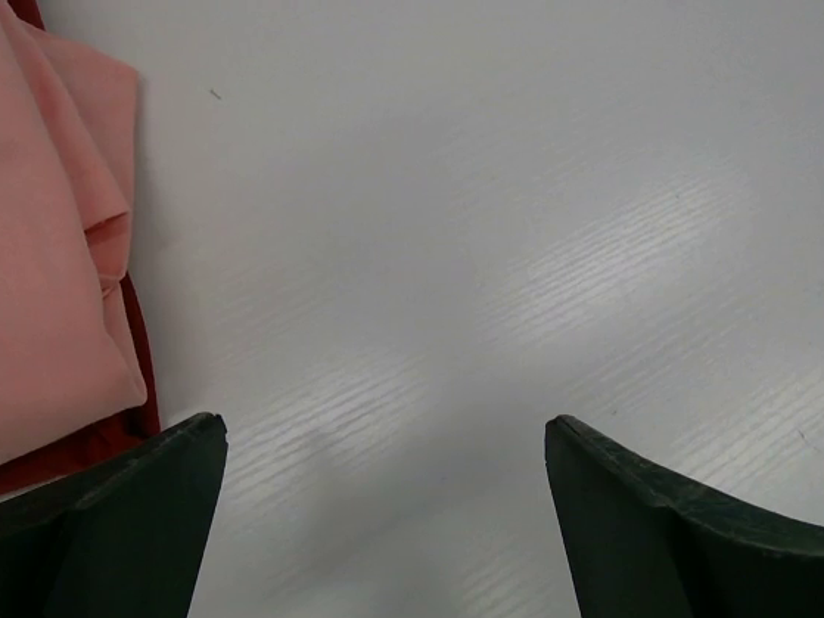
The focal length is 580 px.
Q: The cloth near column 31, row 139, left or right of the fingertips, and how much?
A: left: 11.9 centimetres
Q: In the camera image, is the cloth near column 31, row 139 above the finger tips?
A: yes
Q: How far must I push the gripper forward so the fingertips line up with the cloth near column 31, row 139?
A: 9.6 centimetres
